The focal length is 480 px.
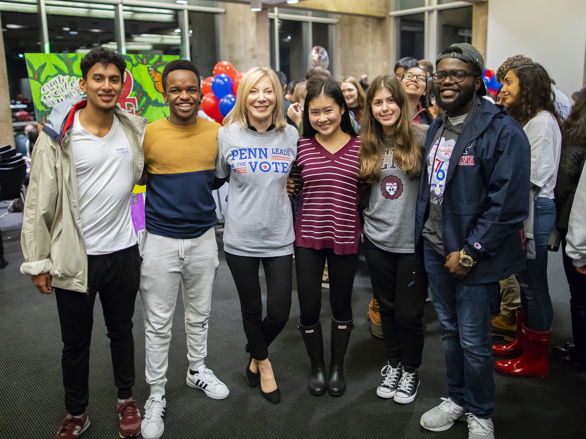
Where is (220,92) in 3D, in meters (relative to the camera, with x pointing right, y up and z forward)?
(-0.83, 1.45, 5.45)

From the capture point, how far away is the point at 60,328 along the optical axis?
135 inches

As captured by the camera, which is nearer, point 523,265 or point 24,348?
point 523,265

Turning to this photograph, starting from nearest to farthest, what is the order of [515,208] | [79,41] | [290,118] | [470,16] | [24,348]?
[515,208], [24,348], [290,118], [79,41], [470,16]

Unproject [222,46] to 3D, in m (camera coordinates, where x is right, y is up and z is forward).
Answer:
(-1.65, 4.01, 11.07)

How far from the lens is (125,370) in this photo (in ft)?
7.11

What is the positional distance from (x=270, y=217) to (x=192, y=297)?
1.89ft

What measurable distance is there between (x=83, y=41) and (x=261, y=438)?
9.74 meters

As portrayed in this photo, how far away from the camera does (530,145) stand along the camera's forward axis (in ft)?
7.79

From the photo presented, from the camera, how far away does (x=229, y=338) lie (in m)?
3.12

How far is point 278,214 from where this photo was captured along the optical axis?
7.17ft

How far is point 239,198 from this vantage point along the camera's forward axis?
7.15 ft

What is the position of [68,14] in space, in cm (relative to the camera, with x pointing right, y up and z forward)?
(-443, 404, 934)

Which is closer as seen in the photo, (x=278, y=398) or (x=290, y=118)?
(x=278, y=398)

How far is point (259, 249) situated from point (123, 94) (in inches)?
114

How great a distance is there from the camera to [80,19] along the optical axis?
9.53 metres

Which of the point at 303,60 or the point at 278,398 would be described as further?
the point at 303,60

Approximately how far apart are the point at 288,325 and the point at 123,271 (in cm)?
154

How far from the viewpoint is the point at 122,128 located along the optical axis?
6.73 feet

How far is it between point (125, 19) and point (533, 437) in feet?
34.4

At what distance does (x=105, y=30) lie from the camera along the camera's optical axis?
32.4 ft

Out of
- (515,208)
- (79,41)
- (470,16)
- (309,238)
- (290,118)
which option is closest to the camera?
(515,208)

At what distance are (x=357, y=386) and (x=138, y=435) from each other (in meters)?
1.12
